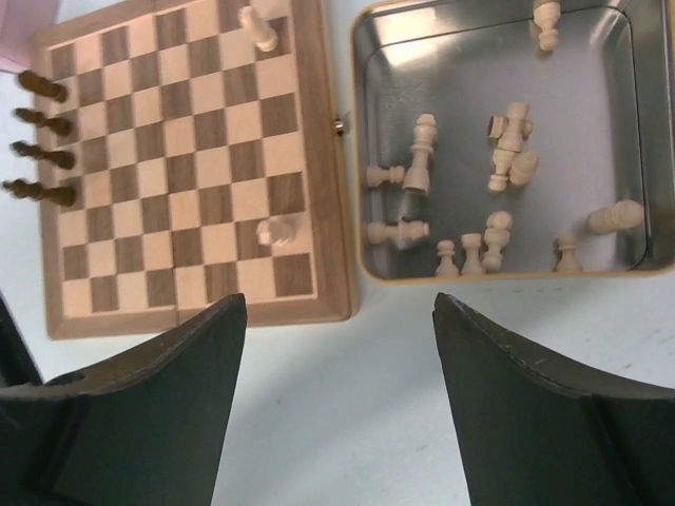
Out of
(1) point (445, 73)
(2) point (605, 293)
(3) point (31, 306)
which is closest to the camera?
(2) point (605, 293)

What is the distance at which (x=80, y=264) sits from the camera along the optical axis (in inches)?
14.14

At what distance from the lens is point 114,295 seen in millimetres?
348

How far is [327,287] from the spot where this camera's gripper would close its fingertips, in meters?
0.15

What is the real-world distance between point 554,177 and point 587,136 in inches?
1.34

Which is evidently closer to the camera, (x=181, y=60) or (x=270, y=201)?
(x=270, y=201)

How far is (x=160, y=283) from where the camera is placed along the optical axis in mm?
336

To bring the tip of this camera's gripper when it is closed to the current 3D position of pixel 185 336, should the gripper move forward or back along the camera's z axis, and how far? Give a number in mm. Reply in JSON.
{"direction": "back", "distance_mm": 49}

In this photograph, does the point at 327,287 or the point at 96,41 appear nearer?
the point at 327,287

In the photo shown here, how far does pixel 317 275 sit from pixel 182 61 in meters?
0.21

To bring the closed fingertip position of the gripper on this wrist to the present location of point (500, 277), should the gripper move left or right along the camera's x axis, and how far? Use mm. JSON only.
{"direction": "right", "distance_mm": 95}

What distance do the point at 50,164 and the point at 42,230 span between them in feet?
0.20

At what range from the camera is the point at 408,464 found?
30.4 cm

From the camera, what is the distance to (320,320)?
300 millimetres

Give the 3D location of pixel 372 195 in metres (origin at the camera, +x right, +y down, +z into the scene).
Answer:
(0.023, -0.045, 0.309)

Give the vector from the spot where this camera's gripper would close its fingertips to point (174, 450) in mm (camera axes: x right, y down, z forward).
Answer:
(-34, 24, -63)

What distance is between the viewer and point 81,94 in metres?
0.36

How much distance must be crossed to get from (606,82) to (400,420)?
27.4 centimetres

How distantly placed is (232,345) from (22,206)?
1.344 feet

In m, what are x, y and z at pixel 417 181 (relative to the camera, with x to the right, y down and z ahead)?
(0.052, -0.051, 0.286)

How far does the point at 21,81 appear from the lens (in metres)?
0.34

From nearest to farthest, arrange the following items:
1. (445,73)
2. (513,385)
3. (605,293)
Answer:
(513,385) → (605,293) → (445,73)

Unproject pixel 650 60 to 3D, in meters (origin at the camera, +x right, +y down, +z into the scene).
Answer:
(0.183, -0.115, 0.242)

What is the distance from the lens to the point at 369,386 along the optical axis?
1.026 ft

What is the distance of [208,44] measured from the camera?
12.94 inches

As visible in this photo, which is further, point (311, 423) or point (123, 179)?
point (123, 179)

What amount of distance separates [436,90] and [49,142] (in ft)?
1.13
